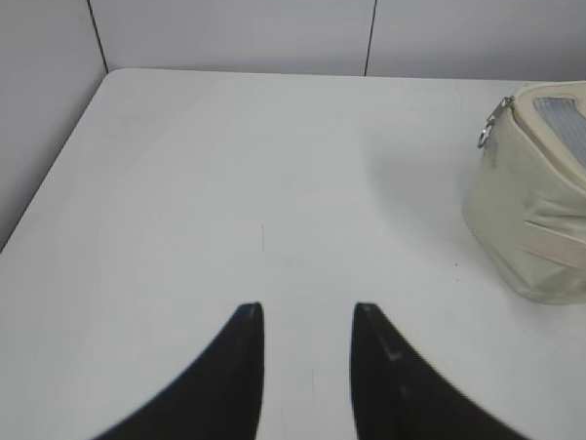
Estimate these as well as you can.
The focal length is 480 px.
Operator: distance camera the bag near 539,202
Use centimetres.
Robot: approx. 38.0 cm
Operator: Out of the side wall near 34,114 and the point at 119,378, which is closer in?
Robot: the point at 119,378
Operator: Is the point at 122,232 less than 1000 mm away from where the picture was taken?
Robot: yes
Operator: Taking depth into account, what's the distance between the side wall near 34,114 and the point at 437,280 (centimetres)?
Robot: approx. 47.4 cm
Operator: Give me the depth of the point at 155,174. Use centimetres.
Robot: approx. 54.9 cm
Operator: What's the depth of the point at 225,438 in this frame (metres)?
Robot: approx. 0.070 m
